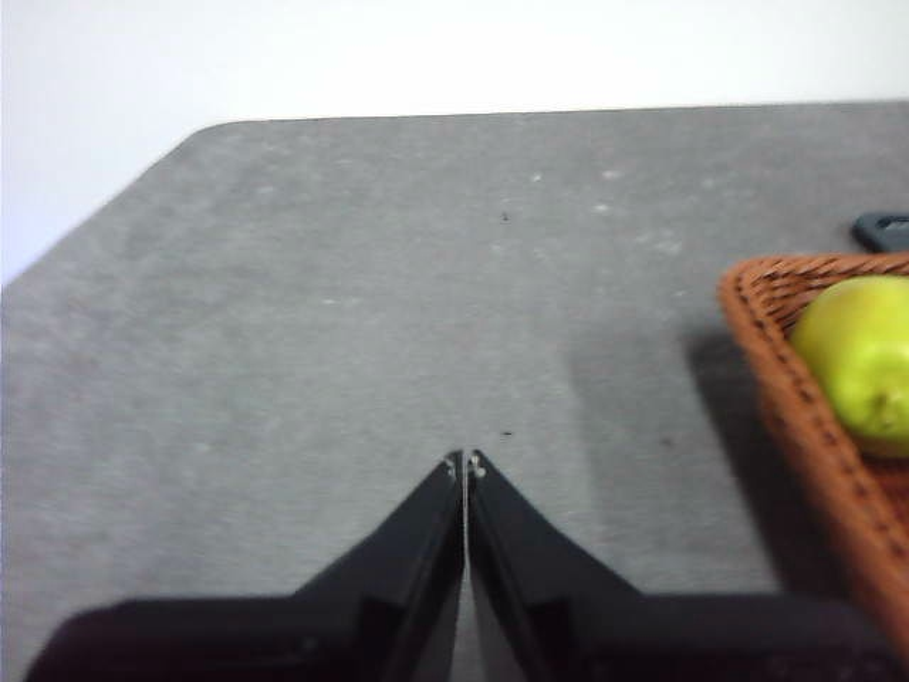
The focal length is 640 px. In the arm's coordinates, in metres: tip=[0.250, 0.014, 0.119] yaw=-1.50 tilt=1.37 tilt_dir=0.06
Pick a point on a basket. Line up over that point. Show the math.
Basket: pixel (859, 493)
Spot straight below the gripper: below the image
Offset right in the image ≈ 0.116 m
Offset up in the image ≈ 0.038 m
Image right, in the arm's axes = (cos(yaw), sin(yaw)) = (cos(-1.50), sin(-1.50)) = (0.071, -0.997)
Image up, in the arm's axes = (-sin(yaw), cos(yaw)) = (0.997, 0.071)
Move = offset right × image right + offset up × image up = 0.116 × (0.071, -0.997) + 0.038 × (0.997, 0.071) = (0.046, -0.113) m
Target = tip + move = (0.250, 0.014) + (0.046, -0.113) = (0.296, -0.099) m
Length of the move = √(0.046² + (-0.113)²) = 0.122 m
Lined up before moving (within 0.02 m)? 0.122 ≥ 0.02, so no
